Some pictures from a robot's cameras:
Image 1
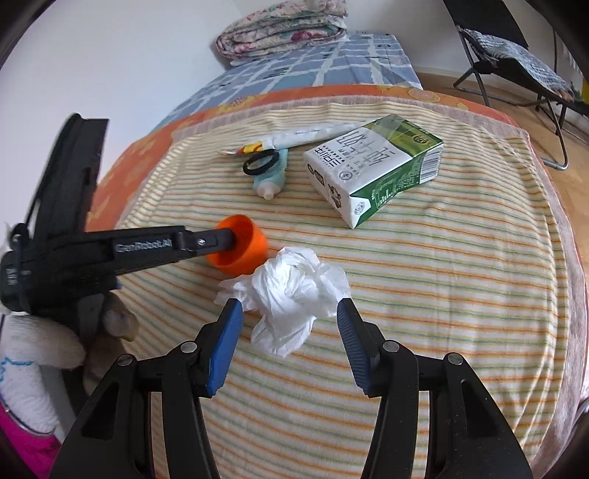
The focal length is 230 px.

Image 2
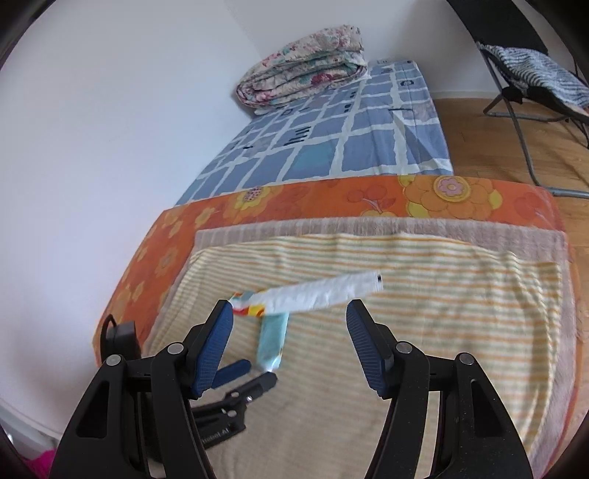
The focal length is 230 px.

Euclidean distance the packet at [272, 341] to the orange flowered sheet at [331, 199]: 24.1cm
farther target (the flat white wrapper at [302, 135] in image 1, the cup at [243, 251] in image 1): the flat white wrapper
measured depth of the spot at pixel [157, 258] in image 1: 10.1cm
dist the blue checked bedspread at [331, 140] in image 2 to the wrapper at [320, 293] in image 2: 45.6cm
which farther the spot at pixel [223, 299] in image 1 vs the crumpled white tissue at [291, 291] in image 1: the spot at pixel [223, 299] in image 1
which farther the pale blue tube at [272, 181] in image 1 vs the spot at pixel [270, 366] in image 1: the pale blue tube at [272, 181] in image 1
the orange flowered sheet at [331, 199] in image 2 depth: 36.7cm
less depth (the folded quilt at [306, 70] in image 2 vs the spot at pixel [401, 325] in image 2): the spot at pixel [401, 325] in image 2
